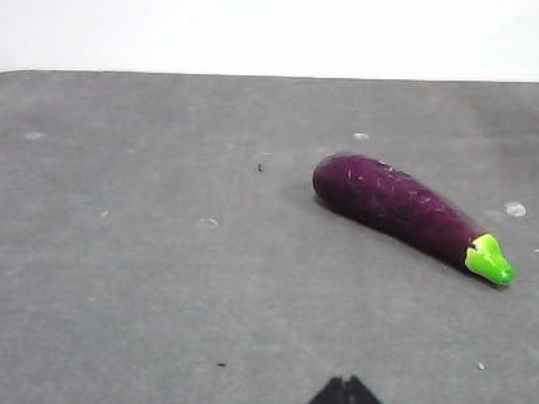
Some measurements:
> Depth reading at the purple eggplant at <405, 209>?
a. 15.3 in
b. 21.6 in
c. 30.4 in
a. 15.3 in
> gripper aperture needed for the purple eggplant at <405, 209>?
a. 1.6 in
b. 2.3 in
a. 1.6 in
